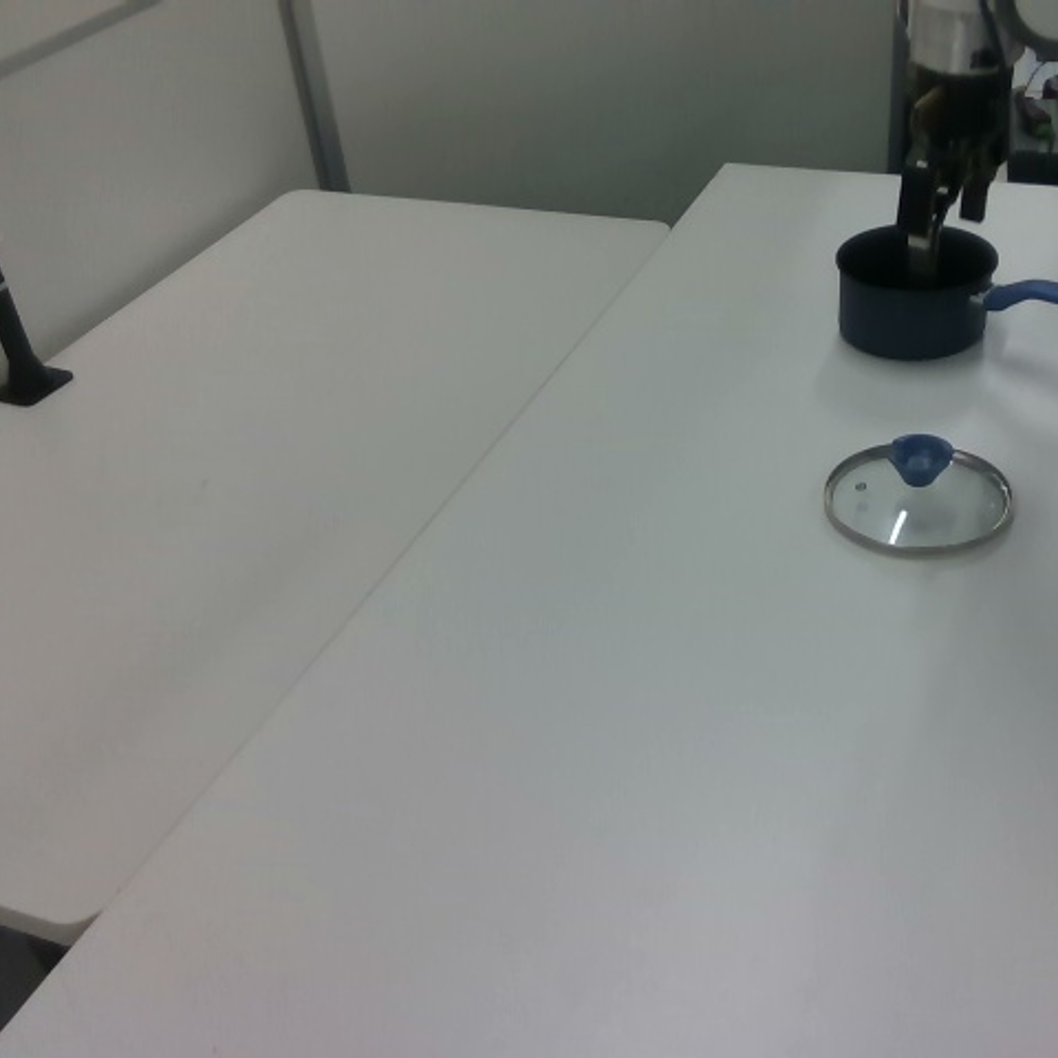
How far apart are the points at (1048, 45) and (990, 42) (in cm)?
11.4
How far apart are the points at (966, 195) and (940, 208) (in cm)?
9.6
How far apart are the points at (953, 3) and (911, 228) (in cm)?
17.5
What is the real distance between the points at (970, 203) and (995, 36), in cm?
20.0
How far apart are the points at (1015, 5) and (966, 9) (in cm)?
10.7
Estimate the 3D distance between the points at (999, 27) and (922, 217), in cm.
15.1
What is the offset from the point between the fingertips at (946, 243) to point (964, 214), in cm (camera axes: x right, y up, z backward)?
2.1, 3.0, -2.5
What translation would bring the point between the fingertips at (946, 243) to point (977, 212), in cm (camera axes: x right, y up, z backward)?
3.0, 3.0, -1.5
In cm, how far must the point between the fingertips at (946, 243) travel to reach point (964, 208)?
4.6
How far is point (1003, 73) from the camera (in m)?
1.038
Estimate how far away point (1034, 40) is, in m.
0.891
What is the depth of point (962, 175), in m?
1.081
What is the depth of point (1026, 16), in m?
0.877
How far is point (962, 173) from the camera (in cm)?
108.0
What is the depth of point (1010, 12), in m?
0.886
